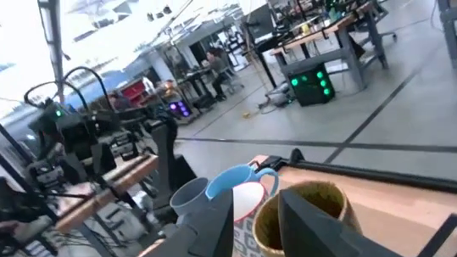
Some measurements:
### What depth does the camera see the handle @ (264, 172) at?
457 millimetres.

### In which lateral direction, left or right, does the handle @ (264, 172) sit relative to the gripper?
Right.

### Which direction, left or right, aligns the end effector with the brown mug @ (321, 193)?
Right.

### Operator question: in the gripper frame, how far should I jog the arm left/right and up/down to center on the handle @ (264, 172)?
42 millimetres to the right, 137 millimetres down.

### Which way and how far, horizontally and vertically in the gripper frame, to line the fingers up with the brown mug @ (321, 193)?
86 millimetres to the right, 91 millimetres down.

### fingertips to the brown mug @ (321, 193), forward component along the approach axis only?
168 millimetres.

